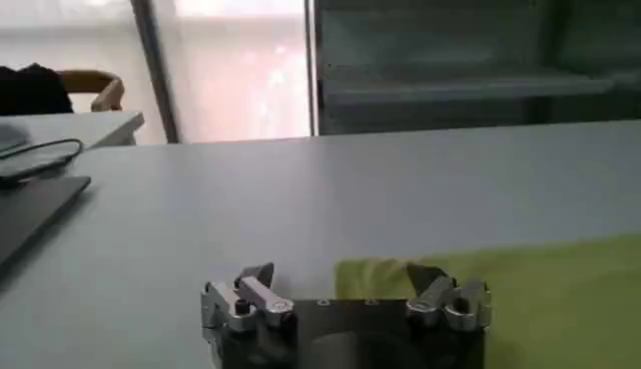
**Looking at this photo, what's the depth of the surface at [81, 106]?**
145.0 cm.

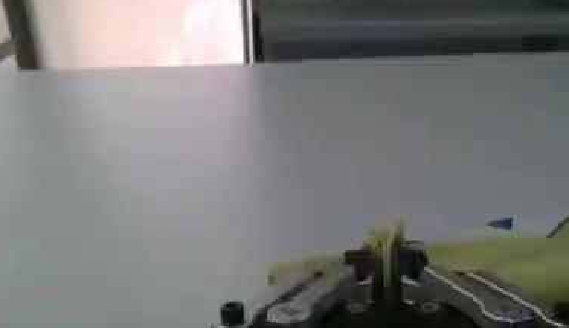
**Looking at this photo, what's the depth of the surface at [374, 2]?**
136.9 cm.

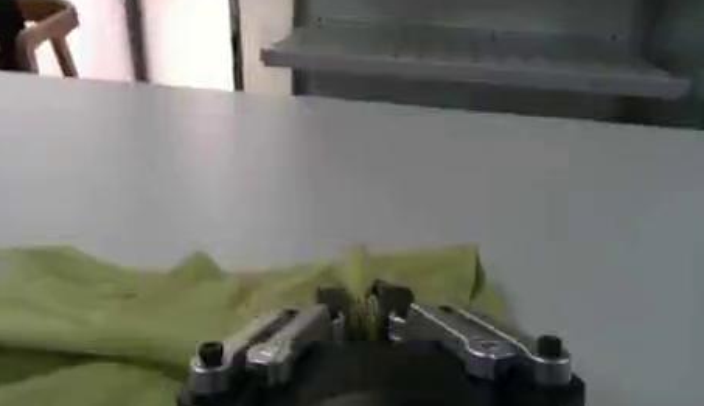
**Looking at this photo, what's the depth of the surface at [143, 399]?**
21.4 cm.

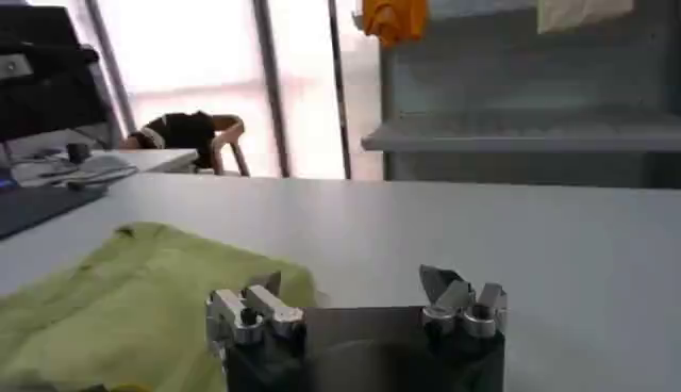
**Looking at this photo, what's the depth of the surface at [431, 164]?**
145.6 cm.

